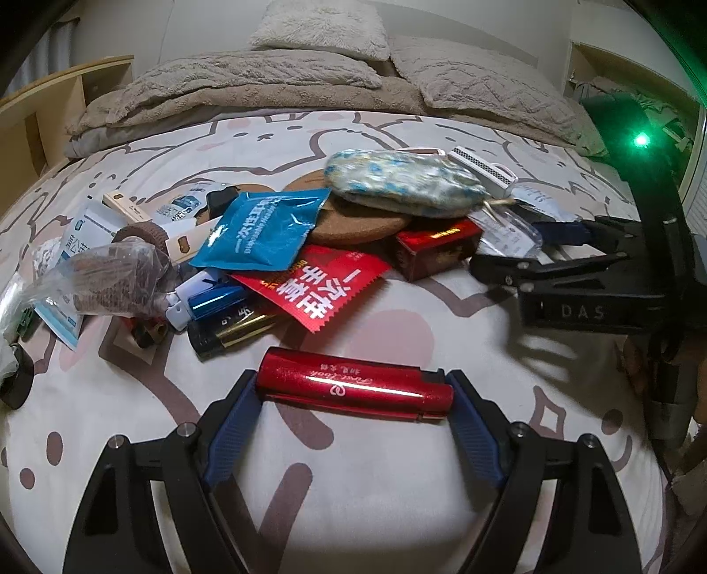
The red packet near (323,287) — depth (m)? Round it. 0.12m
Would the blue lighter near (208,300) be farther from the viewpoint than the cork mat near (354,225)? no
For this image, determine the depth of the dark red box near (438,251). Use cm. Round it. 14cm
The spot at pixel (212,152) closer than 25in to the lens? yes
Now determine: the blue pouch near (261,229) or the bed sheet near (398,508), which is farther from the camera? the blue pouch
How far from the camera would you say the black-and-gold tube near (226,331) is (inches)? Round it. 5in
